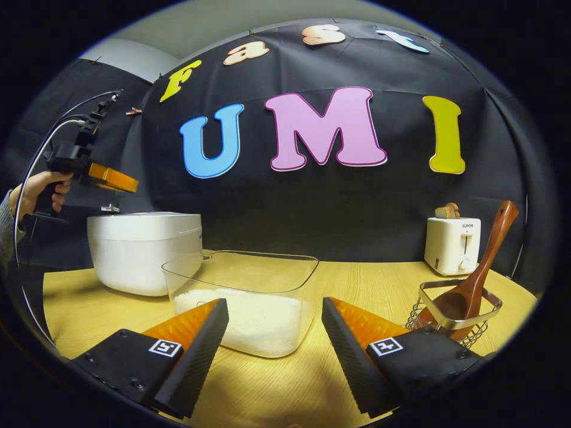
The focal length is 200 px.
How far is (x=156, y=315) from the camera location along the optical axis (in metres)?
0.233

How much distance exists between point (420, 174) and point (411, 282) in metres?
0.351

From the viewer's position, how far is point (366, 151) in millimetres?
498

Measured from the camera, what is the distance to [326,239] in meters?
0.600

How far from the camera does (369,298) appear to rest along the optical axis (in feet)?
1.083

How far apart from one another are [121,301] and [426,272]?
29.94 inches

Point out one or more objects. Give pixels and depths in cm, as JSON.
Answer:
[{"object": "desk", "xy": [364, 279], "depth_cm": 43.4}]

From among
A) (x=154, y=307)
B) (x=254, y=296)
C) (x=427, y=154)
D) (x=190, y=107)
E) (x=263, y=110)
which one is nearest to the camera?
(x=254, y=296)

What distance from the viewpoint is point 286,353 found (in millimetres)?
166

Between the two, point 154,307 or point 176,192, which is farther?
point 176,192

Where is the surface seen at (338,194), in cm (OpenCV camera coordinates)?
(16.0, -6.6, 55.6)

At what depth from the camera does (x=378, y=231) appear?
544mm

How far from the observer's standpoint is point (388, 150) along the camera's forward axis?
478 mm

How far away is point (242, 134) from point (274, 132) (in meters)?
0.118

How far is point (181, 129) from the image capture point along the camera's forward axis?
662 mm

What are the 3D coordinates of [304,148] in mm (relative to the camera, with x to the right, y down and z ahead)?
(59, -225, 551)

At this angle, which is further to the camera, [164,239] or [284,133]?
[284,133]

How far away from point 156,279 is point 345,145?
61.0cm
